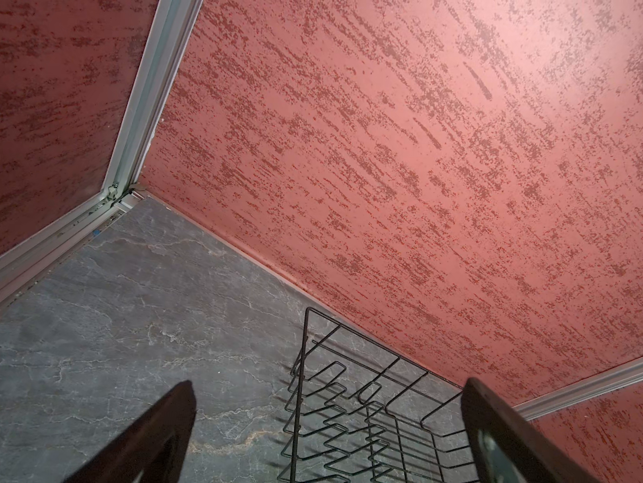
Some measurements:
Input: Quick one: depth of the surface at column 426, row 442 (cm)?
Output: 57.0
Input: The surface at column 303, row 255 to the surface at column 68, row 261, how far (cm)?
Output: 36.3
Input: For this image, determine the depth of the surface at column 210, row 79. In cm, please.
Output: 40.7
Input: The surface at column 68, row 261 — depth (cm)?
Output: 35.6
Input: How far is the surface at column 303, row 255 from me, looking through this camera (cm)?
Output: 57.8
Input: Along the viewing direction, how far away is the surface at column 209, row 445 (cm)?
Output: 33.1
